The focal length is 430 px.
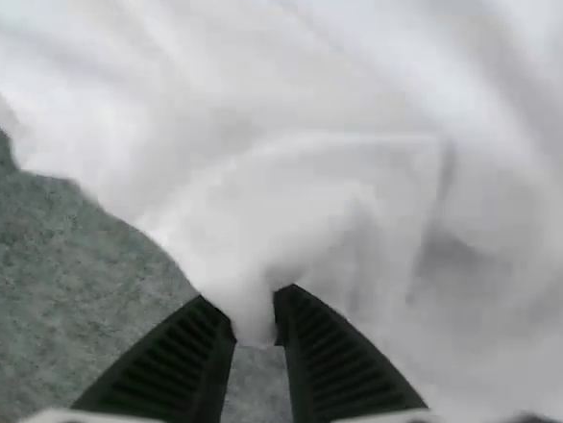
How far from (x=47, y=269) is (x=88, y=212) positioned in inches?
1.45

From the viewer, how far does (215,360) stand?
0.321 ft

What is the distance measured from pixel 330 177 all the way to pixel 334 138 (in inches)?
0.47

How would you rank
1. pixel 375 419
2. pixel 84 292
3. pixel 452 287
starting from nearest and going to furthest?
pixel 375 419 → pixel 452 287 → pixel 84 292

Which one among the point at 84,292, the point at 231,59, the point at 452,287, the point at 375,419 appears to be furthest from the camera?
the point at 84,292

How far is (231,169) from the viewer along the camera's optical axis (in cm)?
13.3

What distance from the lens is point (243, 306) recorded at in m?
0.118

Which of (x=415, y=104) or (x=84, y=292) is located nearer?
(x=415, y=104)

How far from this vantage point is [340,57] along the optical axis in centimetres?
12.1

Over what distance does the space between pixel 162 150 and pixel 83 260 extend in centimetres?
6.3

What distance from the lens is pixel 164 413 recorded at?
82 mm

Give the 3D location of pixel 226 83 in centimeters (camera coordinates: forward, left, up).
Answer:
(12.4, 1.6, 3.6)

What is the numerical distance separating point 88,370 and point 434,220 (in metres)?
0.167

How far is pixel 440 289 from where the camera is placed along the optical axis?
5.82 inches

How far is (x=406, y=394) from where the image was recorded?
0.275ft

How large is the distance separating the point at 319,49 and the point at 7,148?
104mm

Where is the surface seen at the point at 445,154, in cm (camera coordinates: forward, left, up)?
(12.6, -4.8, 1.7)

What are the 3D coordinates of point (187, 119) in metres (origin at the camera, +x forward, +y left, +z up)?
(0.128, 0.027, 0.027)

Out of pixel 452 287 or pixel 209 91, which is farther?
pixel 452 287

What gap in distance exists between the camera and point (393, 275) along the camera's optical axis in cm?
14.4

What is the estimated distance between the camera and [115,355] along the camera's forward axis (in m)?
0.194

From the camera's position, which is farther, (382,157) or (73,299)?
(73,299)
